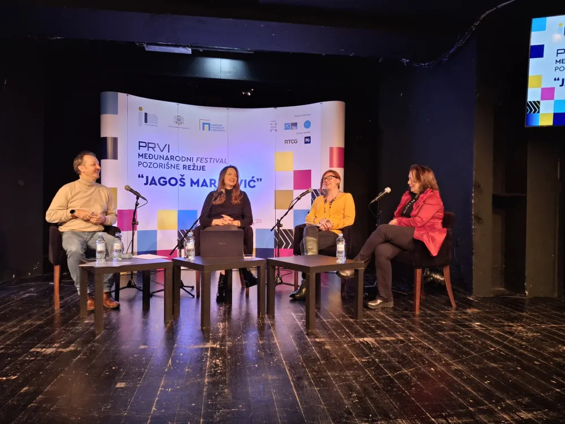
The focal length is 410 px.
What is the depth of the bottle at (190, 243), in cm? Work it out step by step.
Endpoints: (189, 231), (190, 259)
Actual span ≈ 22.6 cm
Apparent span = √((190 - 189)² + (259 - 231)²) = 28 px
Depth = focal length · actual span / apparent span = 410 · 22.6 / 28 = 330.9 cm
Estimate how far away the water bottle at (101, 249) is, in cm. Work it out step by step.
Endpoints: (100, 233), (100, 261)
Actual span ≈ 22.3 cm
Apparent span = 261 - 233 = 28 px
Depth = focal length · actual span / apparent span = 410 · 22.3 / 28 = 326.5 cm
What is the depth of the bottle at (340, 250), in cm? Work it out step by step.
Endpoints: (340, 233), (340, 263)
Actual span ≈ 22.5 cm
Apparent span = 263 - 233 = 30 px
Depth = focal length · actual span / apparent span = 410 · 22.5 / 30 = 307.5 cm
